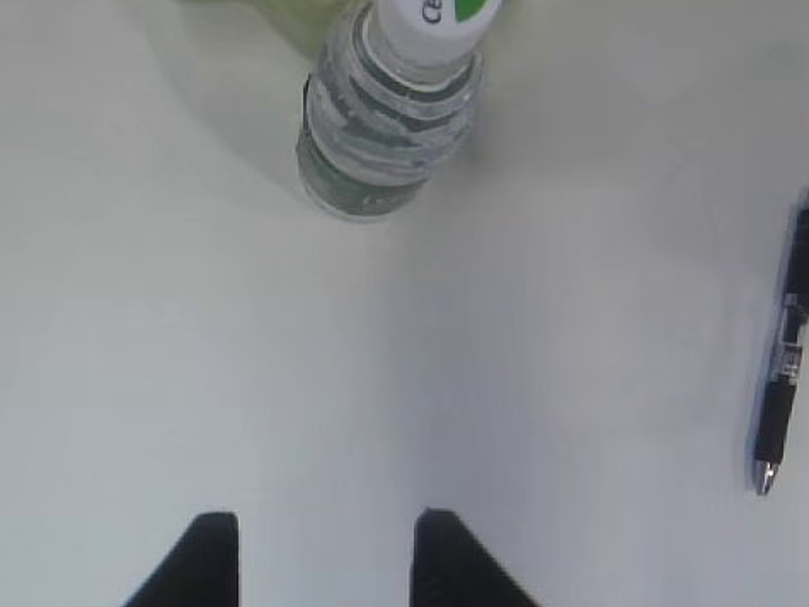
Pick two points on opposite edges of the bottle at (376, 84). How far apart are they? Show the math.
Physical size ≈ 5.6 cm
Edges: (316, 70), (475, 107)
Size in the image = √((475 - 316)² + (107 - 70)²) = 163 px
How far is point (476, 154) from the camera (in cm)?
40.3
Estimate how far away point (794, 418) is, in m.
0.406
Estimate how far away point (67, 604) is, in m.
0.381
